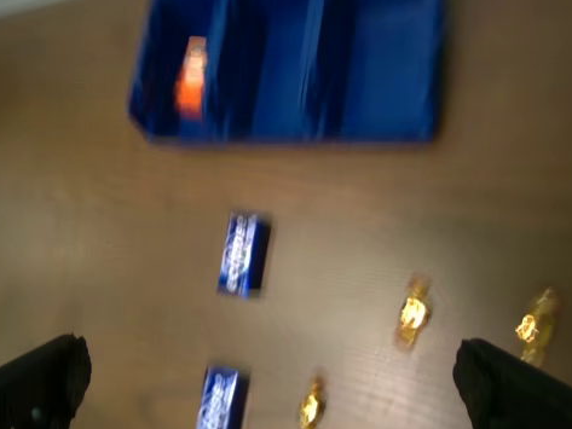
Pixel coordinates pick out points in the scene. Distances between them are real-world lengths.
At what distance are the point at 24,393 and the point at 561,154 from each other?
0.374m

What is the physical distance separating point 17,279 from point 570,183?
2.151 ft

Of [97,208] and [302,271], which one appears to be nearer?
[302,271]

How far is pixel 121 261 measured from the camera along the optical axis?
1.564 ft

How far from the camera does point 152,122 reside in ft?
1.418

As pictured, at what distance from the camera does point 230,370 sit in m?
0.389

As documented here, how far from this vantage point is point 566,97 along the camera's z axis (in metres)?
0.327

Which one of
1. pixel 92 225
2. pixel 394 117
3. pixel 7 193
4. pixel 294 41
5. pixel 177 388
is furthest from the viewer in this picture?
pixel 7 193

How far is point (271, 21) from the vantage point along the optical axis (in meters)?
0.442

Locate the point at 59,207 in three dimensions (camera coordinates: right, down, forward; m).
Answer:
(-0.316, -0.010, 0.543)

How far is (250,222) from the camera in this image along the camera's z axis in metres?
0.388

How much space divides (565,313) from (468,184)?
0.121m

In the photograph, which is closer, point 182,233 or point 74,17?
point 182,233

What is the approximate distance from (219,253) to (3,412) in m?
0.359

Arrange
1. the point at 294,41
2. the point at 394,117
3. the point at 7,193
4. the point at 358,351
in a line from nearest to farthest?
the point at 358,351, the point at 394,117, the point at 294,41, the point at 7,193

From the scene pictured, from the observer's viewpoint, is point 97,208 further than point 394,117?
Yes

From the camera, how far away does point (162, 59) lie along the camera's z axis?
1.438 feet

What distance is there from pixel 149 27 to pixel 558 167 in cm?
41.2

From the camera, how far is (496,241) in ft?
1.062

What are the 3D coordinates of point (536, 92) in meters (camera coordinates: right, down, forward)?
(0.210, -0.103, 0.336)

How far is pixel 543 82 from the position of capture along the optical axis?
1.102 ft

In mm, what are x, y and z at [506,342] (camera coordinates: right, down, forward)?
(169, 98, 305)

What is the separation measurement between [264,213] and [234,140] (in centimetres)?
8.2
